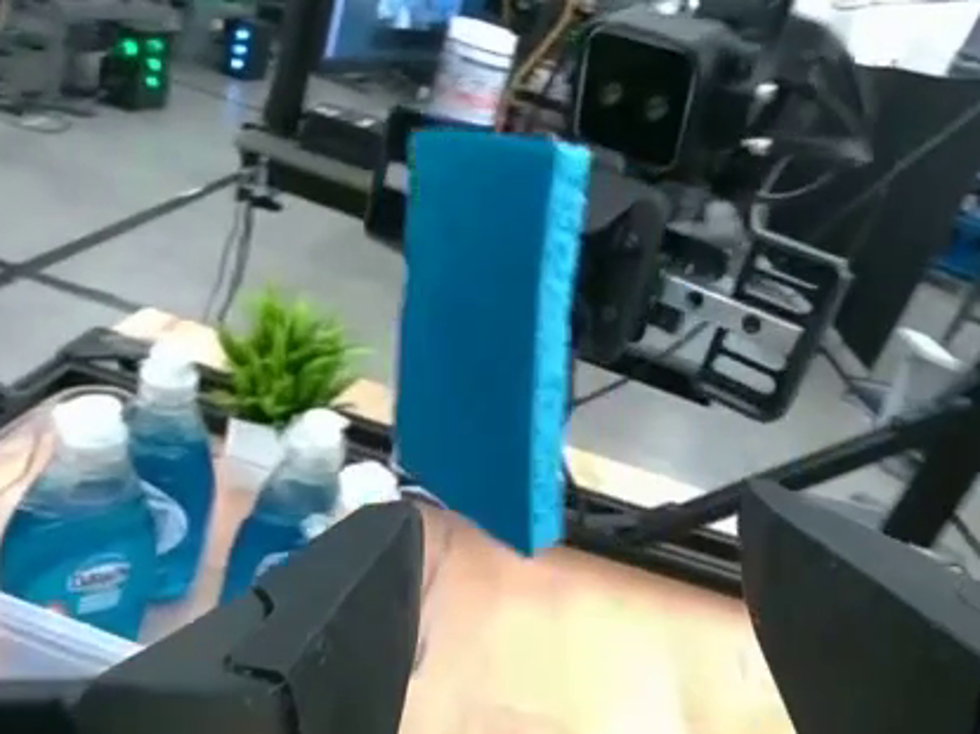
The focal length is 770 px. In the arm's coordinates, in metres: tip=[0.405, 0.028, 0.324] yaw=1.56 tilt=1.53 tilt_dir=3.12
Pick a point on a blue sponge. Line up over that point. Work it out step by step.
Blue sponge: pixel (499, 182)
Going straight down, the gripper lands: below the image
Gap right in the image ~ -0.021 m
Gap up in the image ~ 0.087 m
Image right, in the arm's axes = (cos(yaw), sin(yaw)) = (cos(1.56), sin(1.56)) = (0.011, 1.000)
Image up, in the arm's axes = (-sin(yaw), cos(yaw)) = (-1.000, 0.011)
Move = gap right * image right + gap up * image up = -0.021 * (0.011, 1.000) + 0.087 * (-1.000, 0.011) = (-0.087, -0.020) m
Target = tip + move = (0.405, 0.028) + (-0.087, -0.020) = (0.318, 0.008) m
Distance to move = sqrt((-0.087)**2 + (-0.020)**2) = 0.089 m
Lined up before moving (within 0.02 m)? 0.089 >= 0.02, so no
